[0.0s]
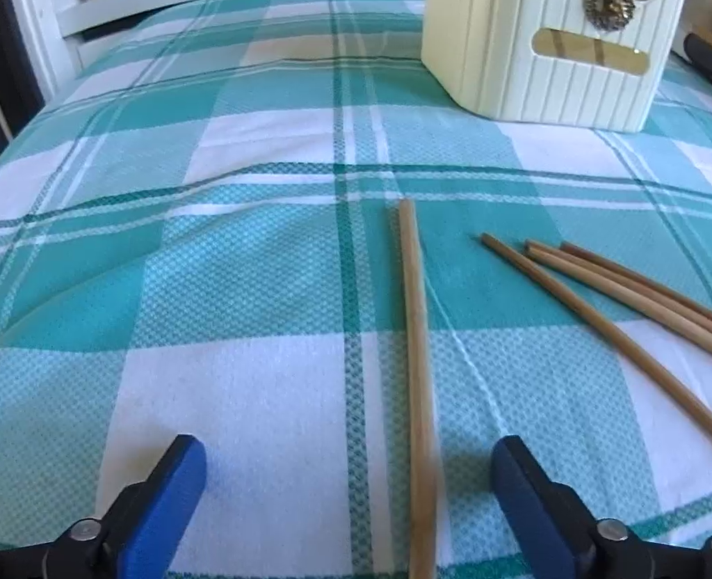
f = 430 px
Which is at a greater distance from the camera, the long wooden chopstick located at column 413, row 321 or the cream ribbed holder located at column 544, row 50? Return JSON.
{"answer": "cream ribbed holder"}
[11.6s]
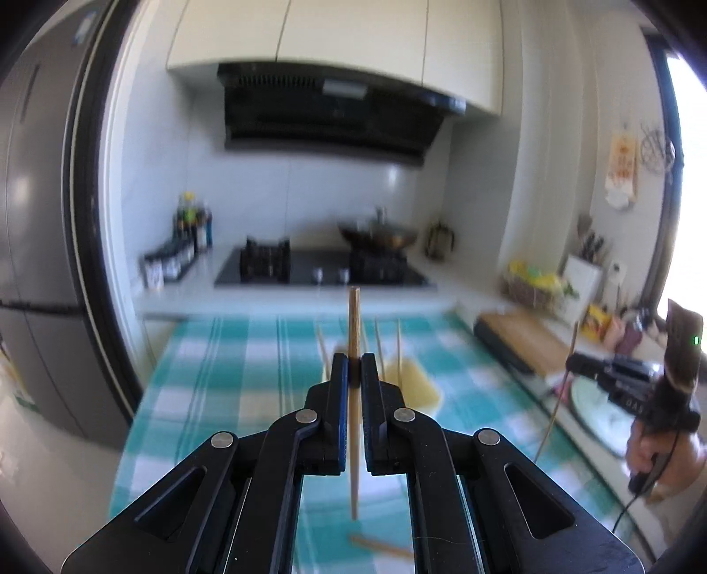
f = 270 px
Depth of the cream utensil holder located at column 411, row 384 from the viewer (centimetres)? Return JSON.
{"answer_cm": 42.8}
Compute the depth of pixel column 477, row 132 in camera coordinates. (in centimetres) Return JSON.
{"answer_cm": 99.5}
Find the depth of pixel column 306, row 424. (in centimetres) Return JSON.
{"answer_cm": 7.3}
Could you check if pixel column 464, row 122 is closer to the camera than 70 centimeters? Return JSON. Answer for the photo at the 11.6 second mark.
{"answer": false}
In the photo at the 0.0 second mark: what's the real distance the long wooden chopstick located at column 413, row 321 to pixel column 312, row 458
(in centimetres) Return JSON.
{"answer_cm": 5.7}
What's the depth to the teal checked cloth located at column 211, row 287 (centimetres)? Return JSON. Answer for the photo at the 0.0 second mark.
{"answer_cm": 15.7}
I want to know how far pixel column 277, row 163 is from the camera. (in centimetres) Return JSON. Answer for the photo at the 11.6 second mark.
{"answer_cm": 109.1}
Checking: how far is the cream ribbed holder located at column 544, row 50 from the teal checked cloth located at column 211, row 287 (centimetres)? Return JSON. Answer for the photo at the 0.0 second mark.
{"answer_cm": 22.7}
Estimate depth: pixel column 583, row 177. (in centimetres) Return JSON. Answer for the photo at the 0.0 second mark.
{"answer_cm": 21.2}
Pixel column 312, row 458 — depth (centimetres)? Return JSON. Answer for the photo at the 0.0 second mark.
{"answer_cm": 11.5}
